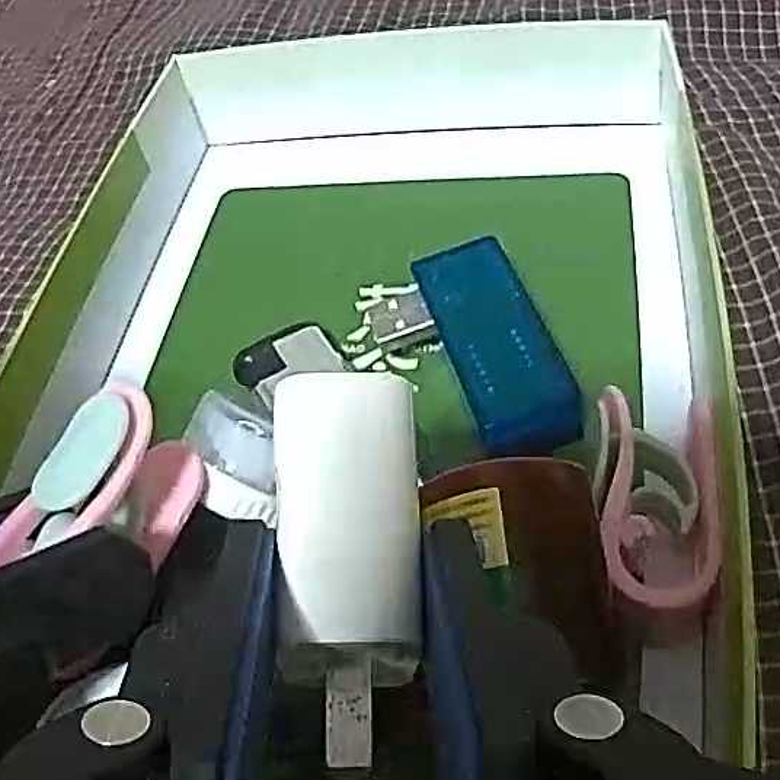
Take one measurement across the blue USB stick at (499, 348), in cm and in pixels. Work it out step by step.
True span ~ 2.1 cm
Edges: (452, 368), (546, 329)
Apparent span = sqrt((546 - 452)**2 + (368 - 329)**2) = 102 px
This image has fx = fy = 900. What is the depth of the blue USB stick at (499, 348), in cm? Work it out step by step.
Distance = focal length * true span / apparent span = 900 * 2.1 / 102 = 18.5 cm
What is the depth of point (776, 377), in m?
0.175
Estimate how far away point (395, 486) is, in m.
0.117
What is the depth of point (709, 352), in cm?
15.9
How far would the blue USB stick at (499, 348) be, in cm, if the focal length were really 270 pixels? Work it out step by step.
Distance = focal length * true span / apparent span = 270 * 2.1 / 102 = 5.6 cm
